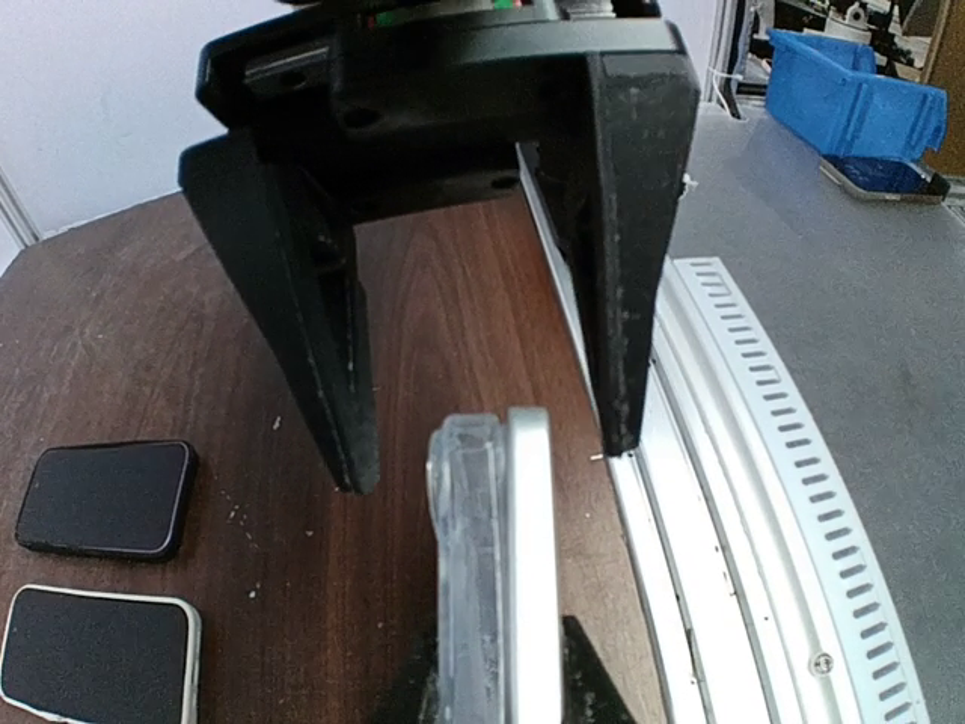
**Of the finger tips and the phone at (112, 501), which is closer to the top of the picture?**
The phone at (112, 501) is closer to the top edge than the finger tips.

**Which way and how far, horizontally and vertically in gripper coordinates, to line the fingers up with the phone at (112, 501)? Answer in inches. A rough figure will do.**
It's 9 in left and 3 in down in the gripper's frame.

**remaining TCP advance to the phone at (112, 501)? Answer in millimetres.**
122 mm more.

